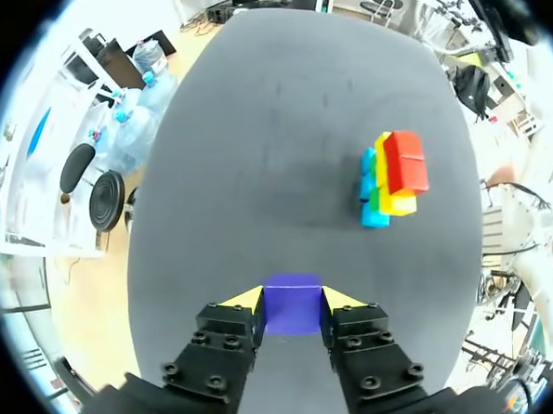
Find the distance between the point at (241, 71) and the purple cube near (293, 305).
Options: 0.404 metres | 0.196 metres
0.404 metres
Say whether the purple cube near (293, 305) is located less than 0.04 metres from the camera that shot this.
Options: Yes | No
No
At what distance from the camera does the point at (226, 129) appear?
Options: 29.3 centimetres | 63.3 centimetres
29.3 centimetres
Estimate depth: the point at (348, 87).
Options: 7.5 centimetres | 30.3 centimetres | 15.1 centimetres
30.3 centimetres
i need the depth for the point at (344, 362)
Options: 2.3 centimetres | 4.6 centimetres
4.6 centimetres
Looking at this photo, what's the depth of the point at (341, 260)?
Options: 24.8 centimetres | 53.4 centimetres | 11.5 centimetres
24.8 centimetres
